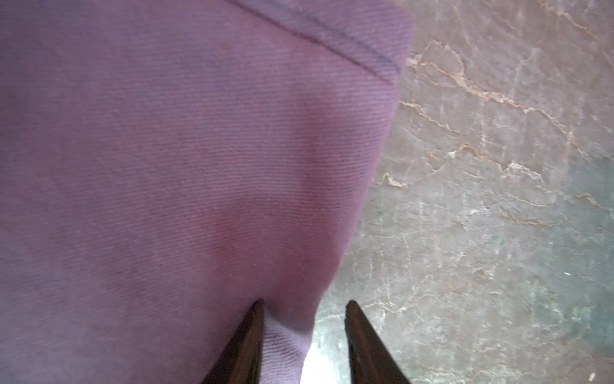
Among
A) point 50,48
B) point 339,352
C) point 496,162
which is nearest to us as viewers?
point 50,48

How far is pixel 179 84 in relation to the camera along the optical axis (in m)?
0.086

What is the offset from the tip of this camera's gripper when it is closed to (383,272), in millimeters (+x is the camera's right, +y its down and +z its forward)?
(45, -8, 27)

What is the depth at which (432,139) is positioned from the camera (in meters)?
0.126

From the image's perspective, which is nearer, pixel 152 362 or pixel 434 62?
pixel 152 362

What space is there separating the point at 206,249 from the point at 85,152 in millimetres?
55

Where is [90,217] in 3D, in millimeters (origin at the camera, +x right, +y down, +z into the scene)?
(-80, 9, 81)

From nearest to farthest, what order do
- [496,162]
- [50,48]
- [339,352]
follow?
[50,48] → [339,352] → [496,162]

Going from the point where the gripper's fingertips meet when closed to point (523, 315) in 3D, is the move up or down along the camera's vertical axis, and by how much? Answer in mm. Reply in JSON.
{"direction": "down", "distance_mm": 33}

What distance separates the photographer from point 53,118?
0.250ft

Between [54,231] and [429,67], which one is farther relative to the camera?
[429,67]

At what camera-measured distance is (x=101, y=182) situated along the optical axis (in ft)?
0.265

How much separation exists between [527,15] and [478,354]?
8.40 inches

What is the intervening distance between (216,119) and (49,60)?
0.056 m

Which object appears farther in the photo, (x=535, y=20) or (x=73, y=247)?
(x=535, y=20)

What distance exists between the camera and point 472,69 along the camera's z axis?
132 mm

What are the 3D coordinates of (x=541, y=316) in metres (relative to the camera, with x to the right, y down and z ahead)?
(0.176, 0.088, 0.160)

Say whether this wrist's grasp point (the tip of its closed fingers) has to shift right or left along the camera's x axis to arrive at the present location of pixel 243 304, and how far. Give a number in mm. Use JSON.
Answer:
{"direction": "left", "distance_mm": 27}

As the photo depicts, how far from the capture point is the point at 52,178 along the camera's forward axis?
0.253 feet

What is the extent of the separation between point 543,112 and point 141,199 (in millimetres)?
247

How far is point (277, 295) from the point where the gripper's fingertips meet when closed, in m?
0.015

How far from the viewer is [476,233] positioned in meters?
0.139

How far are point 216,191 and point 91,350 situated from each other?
73 mm

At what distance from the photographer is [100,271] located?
0.270 feet

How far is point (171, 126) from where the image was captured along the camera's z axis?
0.281ft

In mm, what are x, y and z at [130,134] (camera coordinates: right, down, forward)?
(-67, -20, 82)

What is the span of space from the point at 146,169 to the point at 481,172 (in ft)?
0.599
